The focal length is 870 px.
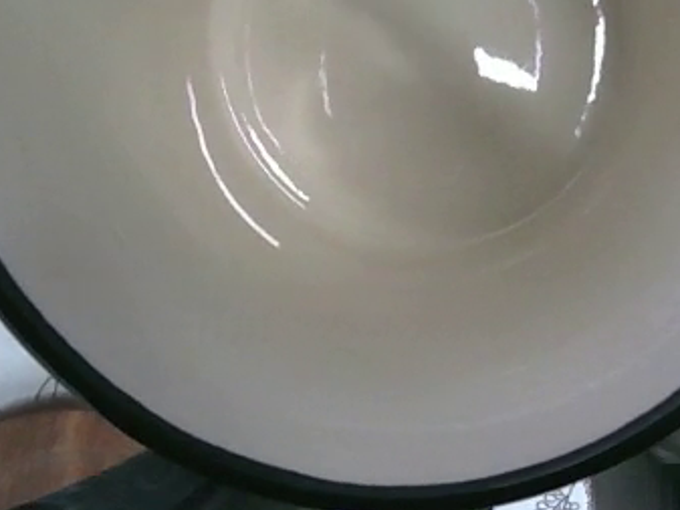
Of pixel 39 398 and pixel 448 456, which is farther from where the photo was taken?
pixel 39 398

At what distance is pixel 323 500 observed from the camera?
0.083 metres

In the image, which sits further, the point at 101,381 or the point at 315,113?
the point at 315,113

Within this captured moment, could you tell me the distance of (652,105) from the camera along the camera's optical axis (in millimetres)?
95

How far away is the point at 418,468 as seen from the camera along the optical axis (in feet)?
0.270

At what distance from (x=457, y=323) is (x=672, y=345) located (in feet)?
0.082

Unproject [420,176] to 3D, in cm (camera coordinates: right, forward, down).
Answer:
(1.0, 10.9, -1.0)

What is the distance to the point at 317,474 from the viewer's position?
0.083 m

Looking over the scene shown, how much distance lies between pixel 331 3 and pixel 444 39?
0.57 inches

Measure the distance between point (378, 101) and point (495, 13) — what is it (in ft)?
0.060

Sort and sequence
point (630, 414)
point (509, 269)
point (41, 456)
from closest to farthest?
point (630, 414) → point (509, 269) → point (41, 456)

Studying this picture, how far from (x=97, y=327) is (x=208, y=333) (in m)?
0.011

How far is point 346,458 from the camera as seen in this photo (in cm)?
8.4

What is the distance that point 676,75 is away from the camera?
92 millimetres

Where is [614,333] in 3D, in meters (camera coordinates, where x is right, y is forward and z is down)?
(0.028, 0.085, 0.008)

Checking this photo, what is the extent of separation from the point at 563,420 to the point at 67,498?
1.87 inches

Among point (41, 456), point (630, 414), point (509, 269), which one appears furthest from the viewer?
point (41, 456)

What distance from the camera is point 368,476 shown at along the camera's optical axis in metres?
0.082

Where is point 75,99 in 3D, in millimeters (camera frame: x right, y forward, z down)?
(-26, 93, -16)

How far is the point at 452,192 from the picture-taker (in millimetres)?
108

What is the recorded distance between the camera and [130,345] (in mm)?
87

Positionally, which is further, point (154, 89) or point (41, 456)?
point (41, 456)

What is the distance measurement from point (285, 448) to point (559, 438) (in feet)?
0.086
